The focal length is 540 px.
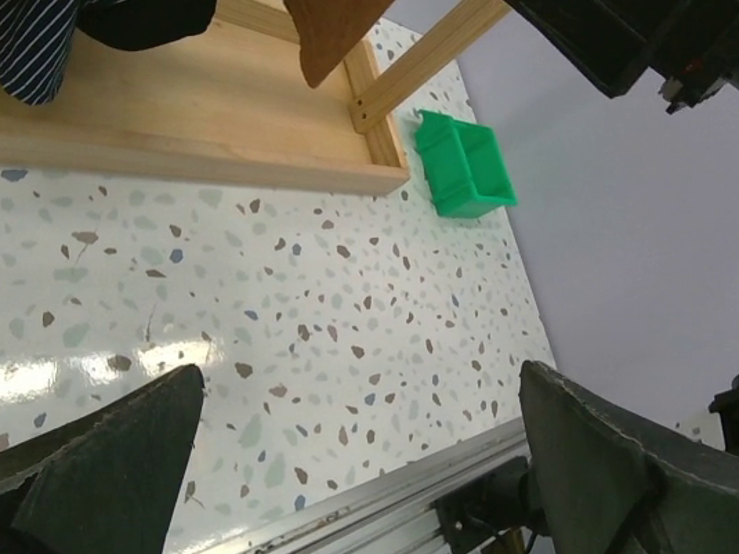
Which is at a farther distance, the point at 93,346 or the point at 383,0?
the point at 93,346

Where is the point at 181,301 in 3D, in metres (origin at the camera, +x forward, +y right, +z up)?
(0.516, -0.177, -0.024)

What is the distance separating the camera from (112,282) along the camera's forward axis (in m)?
0.479

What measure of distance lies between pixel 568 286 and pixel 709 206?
251 mm

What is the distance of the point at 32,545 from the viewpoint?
7.6cm

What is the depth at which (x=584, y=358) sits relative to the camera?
0.904 metres

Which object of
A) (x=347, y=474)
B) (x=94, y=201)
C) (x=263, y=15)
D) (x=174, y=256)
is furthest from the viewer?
(x=263, y=15)

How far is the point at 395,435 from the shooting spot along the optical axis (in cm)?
63.7

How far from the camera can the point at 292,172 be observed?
61.4 cm

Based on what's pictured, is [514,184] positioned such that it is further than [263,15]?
Yes

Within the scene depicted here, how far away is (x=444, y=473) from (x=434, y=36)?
54.2cm

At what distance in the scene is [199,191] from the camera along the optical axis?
569mm

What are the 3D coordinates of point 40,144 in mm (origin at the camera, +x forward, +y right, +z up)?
(440, -264, 107)

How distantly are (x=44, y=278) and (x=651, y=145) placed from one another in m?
0.825

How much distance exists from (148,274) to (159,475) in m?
0.420

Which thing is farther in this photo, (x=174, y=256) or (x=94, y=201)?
(x=174, y=256)

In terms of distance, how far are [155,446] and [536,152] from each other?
95.0cm

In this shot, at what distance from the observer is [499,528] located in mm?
657

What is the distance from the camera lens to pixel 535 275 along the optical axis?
967 millimetres

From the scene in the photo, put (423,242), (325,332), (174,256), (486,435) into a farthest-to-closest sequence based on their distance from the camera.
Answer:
1. (423,242)
2. (486,435)
3. (325,332)
4. (174,256)

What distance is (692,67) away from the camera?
0.716 ft

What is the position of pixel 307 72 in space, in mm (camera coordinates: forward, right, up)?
(405, -46, 153)

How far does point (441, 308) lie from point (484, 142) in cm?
31.1
